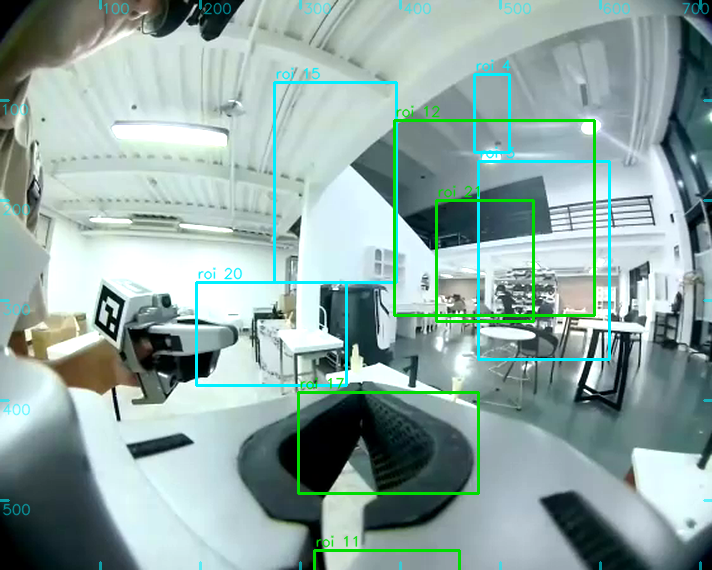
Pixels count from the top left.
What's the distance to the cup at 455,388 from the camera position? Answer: 0.58 m
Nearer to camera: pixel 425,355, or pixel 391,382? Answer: pixel 391,382
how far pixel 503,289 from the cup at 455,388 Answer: 6.46 m
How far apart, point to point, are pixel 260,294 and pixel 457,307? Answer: 5.83 m
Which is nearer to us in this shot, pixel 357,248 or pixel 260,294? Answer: pixel 357,248
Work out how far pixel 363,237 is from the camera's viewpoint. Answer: 3.89 m
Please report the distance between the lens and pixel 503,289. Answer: 5.27 m
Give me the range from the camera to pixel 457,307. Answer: 5.25 m
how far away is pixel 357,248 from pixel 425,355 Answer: 2.37 m
